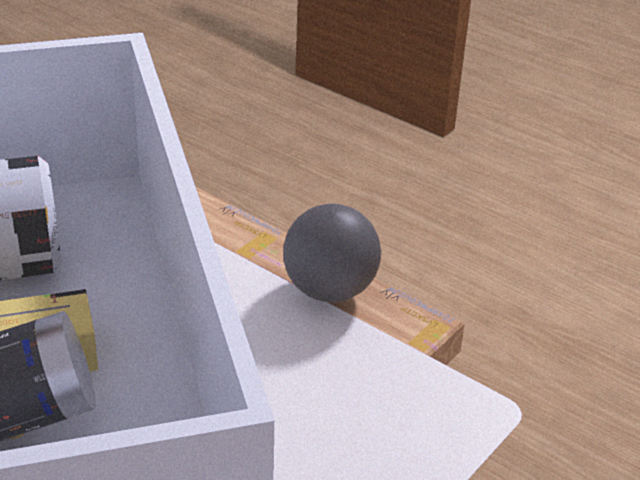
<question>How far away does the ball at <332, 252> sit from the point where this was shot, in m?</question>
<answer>About 0.738m.</answer>
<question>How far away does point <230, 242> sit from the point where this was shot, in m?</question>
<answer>About 0.832m.</answer>
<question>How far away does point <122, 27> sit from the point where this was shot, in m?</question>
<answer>About 2.725m.</answer>
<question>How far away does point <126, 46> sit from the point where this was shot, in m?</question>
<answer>About 0.823m.</answer>
